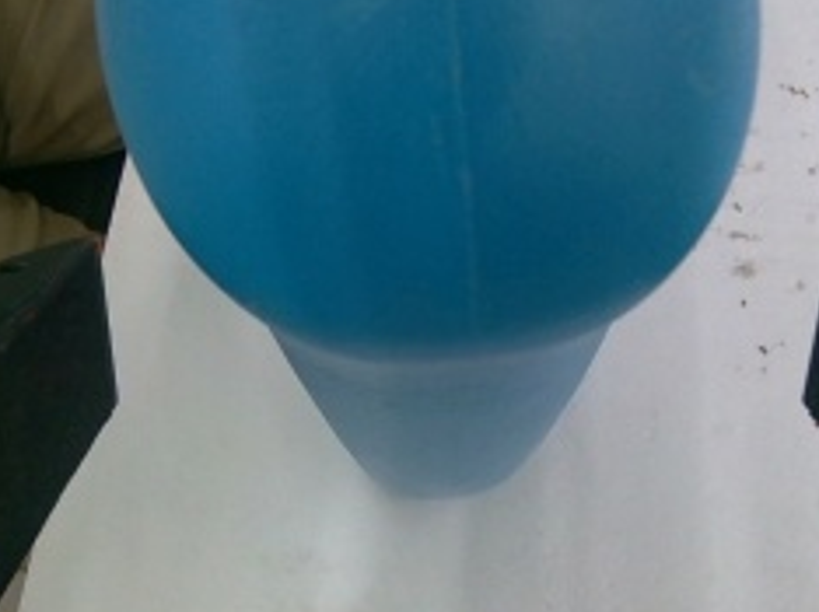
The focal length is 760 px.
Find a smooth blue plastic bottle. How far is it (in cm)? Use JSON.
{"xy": [432, 103], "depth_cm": 4.5}
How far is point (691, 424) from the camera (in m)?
0.20
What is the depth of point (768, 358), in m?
0.20
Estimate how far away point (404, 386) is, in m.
0.07
